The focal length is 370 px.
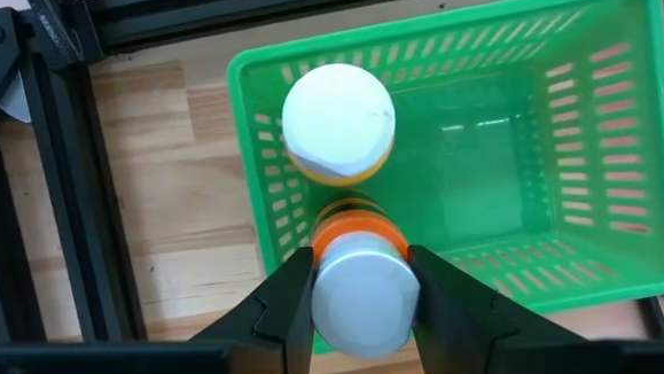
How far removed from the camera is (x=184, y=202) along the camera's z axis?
0.190 metres

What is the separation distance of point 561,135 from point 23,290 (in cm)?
27.8

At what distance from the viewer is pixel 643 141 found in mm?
139

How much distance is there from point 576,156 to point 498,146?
0.110 feet

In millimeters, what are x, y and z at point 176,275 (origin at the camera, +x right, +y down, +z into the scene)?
(-82, 47, 193)

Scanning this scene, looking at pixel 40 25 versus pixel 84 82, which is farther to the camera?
pixel 84 82

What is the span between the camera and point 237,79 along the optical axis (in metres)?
0.129

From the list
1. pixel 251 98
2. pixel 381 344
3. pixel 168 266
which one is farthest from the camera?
pixel 168 266

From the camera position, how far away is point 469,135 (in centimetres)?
18.6

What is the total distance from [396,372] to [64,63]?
21.7 centimetres

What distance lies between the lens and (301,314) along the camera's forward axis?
0.238 feet

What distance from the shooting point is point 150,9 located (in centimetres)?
16.8

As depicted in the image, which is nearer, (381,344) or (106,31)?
(381,344)

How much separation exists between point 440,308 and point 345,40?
0.308ft

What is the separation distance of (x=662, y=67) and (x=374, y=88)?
0.115 metres

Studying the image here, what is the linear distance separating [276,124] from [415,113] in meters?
0.071

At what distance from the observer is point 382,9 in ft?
0.605

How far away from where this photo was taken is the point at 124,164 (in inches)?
7.45

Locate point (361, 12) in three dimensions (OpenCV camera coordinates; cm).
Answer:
(1.5, -8.6, 18.5)

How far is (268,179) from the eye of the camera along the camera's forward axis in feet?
0.464

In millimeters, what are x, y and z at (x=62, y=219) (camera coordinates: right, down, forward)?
(-126, 15, 170)

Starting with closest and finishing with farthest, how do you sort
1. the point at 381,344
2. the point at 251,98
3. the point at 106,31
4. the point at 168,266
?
the point at 381,344
the point at 251,98
the point at 106,31
the point at 168,266
